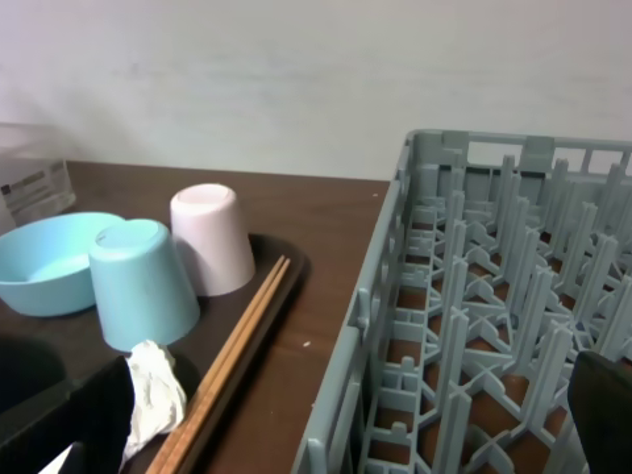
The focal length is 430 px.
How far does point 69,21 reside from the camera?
2.039 ft

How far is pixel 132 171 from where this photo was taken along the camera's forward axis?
0.681 metres

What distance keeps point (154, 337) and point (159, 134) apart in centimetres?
42.6

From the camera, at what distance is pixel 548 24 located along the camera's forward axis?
468 mm

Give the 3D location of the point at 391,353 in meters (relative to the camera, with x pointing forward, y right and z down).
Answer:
(0.314, 0.057, 0.086)

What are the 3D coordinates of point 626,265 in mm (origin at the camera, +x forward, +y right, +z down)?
(391, 304, 28)

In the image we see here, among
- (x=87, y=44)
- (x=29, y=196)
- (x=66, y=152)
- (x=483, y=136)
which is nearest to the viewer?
(x=483, y=136)

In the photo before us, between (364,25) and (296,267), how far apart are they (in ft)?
1.045

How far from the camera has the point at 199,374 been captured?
316 millimetres

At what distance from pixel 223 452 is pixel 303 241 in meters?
0.250

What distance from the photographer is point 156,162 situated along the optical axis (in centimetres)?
70.0

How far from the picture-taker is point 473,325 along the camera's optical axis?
0.318m

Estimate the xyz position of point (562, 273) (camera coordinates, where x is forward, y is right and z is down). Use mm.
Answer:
(379, 231, 34)

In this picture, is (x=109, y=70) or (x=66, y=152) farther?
(x=66, y=152)

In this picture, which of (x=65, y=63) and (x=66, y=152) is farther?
(x=66, y=152)

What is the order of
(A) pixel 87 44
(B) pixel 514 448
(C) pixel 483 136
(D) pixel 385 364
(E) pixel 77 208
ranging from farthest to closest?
(A) pixel 87 44, (E) pixel 77 208, (C) pixel 483 136, (D) pixel 385 364, (B) pixel 514 448

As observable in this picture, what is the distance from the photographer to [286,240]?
1.577ft

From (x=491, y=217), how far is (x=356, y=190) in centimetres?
18.9

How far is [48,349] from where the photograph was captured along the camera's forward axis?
349 millimetres

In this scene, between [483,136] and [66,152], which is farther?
[66,152]

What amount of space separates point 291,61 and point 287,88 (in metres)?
0.037

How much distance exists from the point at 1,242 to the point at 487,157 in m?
0.544

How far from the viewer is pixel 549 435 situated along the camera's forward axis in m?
0.240
